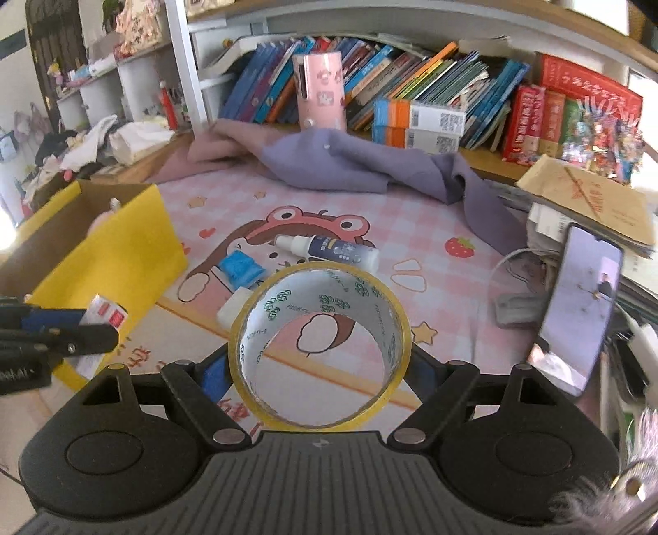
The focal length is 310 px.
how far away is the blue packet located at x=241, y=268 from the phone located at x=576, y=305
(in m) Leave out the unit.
0.338

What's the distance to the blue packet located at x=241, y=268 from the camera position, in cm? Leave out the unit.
32.0

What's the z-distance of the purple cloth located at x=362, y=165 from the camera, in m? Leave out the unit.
0.432

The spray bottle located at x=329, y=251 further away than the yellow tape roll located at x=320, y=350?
Yes

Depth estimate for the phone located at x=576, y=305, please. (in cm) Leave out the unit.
20.4

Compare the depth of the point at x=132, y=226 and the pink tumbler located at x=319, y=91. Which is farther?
pink tumbler located at x=319, y=91

